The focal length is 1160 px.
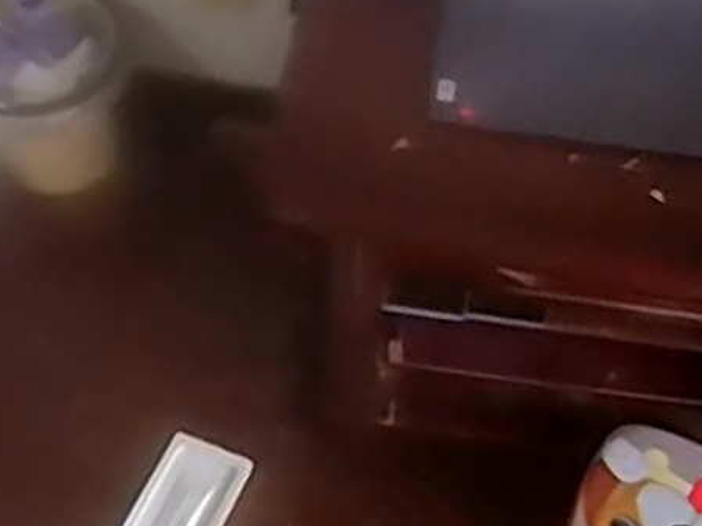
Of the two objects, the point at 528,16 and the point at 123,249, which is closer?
the point at 528,16

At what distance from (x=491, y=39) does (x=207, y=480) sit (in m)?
0.663

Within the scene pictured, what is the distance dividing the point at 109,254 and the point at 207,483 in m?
0.377

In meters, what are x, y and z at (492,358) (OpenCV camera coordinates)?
(0.179, 0.121, 1.456)

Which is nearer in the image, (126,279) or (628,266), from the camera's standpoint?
(628,266)

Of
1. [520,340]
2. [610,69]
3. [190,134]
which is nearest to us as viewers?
[610,69]

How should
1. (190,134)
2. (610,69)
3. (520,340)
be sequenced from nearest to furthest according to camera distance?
1. (610,69)
2. (520,340)
3. (190,134)

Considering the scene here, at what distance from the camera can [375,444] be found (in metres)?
1.479

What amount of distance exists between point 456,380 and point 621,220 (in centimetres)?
32.5

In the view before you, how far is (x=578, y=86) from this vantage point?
123.9 centimetres

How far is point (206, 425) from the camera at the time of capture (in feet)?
5.034

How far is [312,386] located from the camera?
1.494 meters

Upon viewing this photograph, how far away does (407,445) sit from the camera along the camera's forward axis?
146.9 cm

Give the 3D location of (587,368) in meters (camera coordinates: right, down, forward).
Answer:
(0.293, 0.130, 1.421)

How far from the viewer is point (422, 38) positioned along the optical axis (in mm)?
1263

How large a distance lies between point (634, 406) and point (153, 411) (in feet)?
2.058

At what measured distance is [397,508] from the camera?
1.463 m

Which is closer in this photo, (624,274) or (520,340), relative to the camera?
(624,274)

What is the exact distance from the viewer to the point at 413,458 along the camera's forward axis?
1.465m

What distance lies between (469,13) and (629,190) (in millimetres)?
258

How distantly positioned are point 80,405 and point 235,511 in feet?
0.952

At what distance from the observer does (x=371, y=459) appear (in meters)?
1.479

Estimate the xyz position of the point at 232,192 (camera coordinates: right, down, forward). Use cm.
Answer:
(-16.0, -9.7, 159.6)
